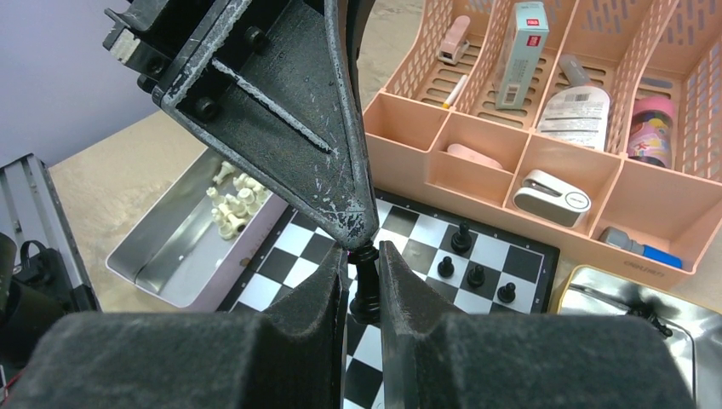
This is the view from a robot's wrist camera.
- Looking down the gripper's axis, how far ahead of the tips is the black pawn @ column 507, row 291? No need to be exact. Write numbers in words.
- Seven centimetres.
- Are my fingertips within 20 centimetres of the metal tray @ column 174, row 257? Reply YES or NO.
- NO.
- How far off are the gripper fingertips from the board @ column 518, row 259? No need to be exact. Write numbers in words.
- Twenty-five centimetres.
- In the left-right direction, how far is the black pawn @ column 507, row 291 from the fingers? No need to be exact. Write numbers in words.
- Right thirteen centimetres.
